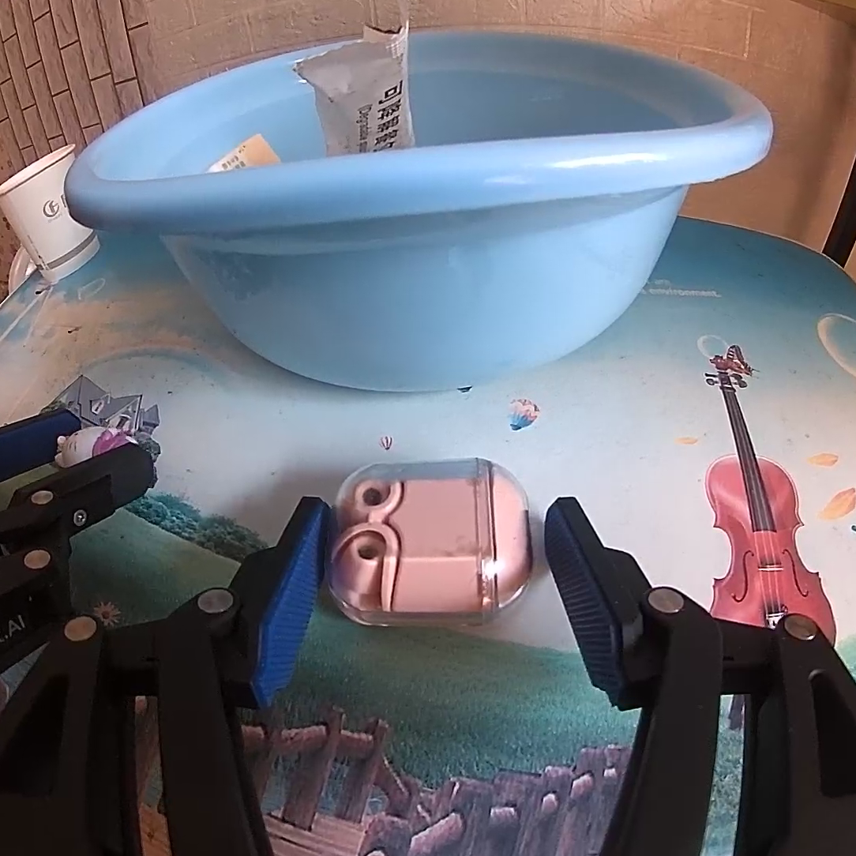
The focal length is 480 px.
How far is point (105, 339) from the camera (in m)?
0.208
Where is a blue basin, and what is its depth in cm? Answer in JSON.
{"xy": [434, 279], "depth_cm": 10.6}
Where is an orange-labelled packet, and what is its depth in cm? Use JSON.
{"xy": [245, 153], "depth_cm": 19.3}
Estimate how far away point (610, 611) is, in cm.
7.3
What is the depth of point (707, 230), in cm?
24.1
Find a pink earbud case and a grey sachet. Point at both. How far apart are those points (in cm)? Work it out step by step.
Pink earbud case: pixel (432, 553), depth: about 10.1 cm
Grey sachet: pixel (366, 102), depth: about 12.0 cm
Gap in the image plane: about 11.8 cm
Depth gap = 12.0 - 10.1 = 1.9 cm
Straight-line distance = sqrt(gap in the image plane^2 + depth gap^2) = sqrt(11.8^2 + 1.9^2) = 12.0 cm
